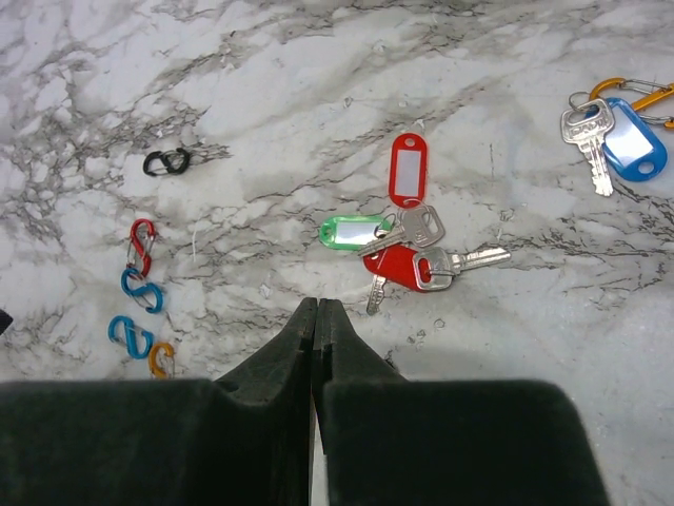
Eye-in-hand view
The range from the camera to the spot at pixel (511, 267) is 0.225 m.
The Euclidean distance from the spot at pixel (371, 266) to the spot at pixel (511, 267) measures 0.079 m.
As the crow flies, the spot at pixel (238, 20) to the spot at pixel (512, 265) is 0.309 m.
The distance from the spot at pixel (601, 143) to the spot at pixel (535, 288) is 0.084 m.
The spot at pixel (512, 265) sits 0.225 m from the camera.
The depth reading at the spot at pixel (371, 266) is 0.253 m.
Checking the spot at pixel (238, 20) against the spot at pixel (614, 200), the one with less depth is the spot at pixel (614, 200).
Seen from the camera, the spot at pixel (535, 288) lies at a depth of 0.218 m.
